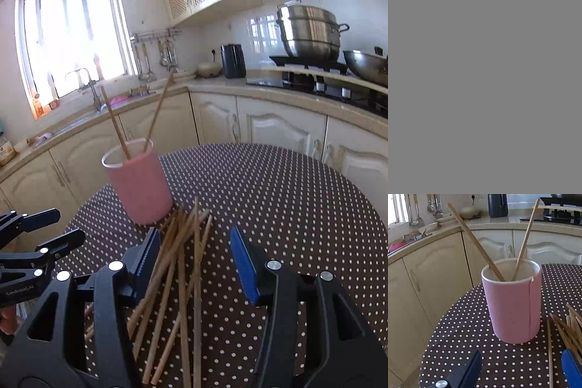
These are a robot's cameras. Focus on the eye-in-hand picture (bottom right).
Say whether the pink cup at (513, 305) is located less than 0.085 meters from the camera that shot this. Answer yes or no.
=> No
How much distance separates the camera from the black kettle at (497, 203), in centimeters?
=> 99.2 centimeters
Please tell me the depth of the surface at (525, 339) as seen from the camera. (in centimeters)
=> 22.4 centimeters
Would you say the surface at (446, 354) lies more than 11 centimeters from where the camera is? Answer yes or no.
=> Yes
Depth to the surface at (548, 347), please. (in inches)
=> 8.2 inches
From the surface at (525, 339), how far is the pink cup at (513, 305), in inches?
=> 2.7 inches
